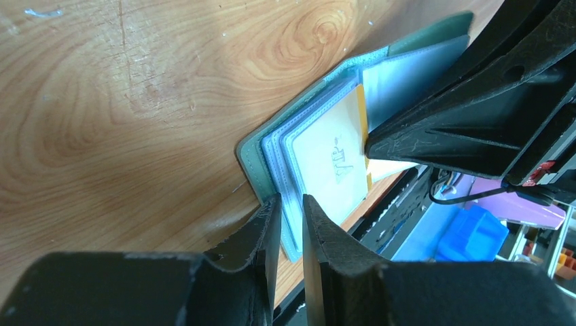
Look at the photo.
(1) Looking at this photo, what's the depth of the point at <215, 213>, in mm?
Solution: 130 millimeters
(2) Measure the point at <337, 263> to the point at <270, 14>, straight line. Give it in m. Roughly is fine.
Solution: 0.09 meters
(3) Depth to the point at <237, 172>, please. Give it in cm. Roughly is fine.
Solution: 13 centimeters
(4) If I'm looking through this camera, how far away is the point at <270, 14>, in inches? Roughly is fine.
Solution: 4 inches
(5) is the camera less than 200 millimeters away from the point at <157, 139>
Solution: yes
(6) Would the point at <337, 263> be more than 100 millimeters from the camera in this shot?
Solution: no
